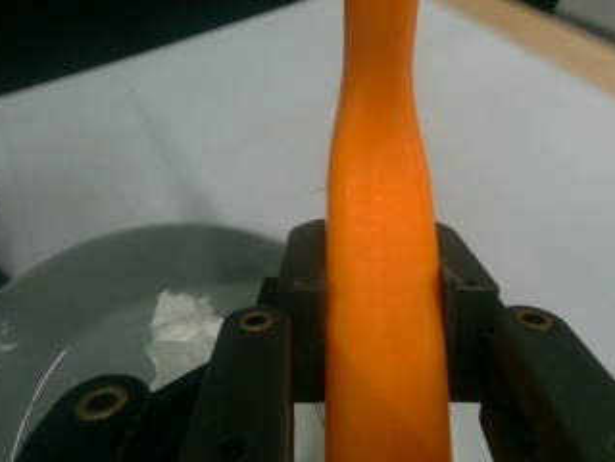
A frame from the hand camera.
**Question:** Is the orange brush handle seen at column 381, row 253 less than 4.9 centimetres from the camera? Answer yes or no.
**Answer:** No.

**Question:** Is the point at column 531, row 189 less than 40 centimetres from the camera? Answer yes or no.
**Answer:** Yes.

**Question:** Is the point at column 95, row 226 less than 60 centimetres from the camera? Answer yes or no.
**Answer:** Yes.

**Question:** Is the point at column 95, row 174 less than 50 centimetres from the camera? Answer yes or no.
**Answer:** Yes.

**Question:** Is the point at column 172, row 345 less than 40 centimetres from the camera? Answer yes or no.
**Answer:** Yes.

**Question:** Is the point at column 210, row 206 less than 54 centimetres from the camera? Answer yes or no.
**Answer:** Yes.

